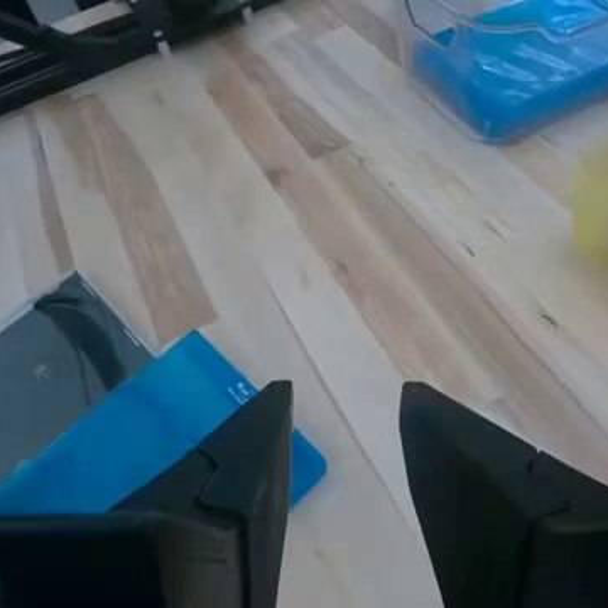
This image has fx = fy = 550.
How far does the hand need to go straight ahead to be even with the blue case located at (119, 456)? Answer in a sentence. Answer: The blue case located at (119, 456) lies ahead of the gripper tips, along the gripper axis, by 0.190 m.
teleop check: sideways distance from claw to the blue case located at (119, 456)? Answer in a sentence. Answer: Relative to the jaws, the side-to-side position of the blue case located at (119, 456) is 0.121 m to the left.
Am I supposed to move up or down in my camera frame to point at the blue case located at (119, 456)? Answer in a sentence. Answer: To face the blue case located at (119, 456) head-on, the arm should shift in its camera frame down.
